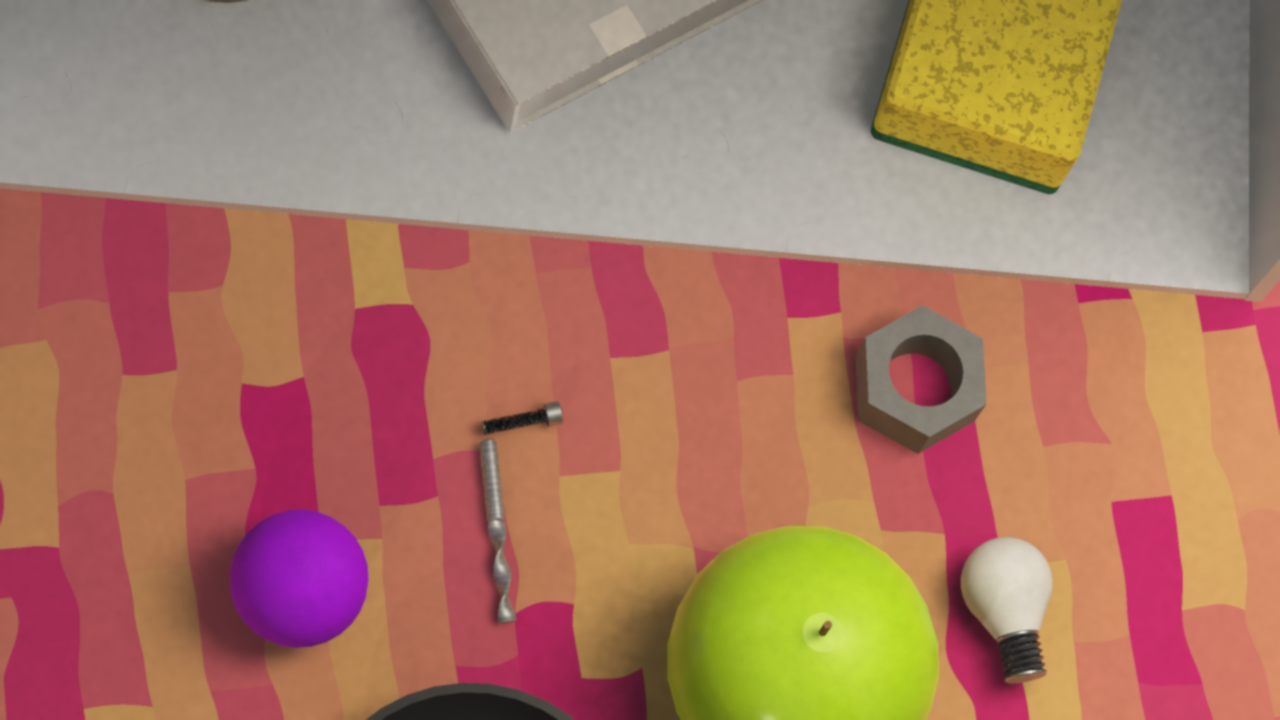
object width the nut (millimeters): 44
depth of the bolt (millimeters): 1131
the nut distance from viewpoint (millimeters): 1146
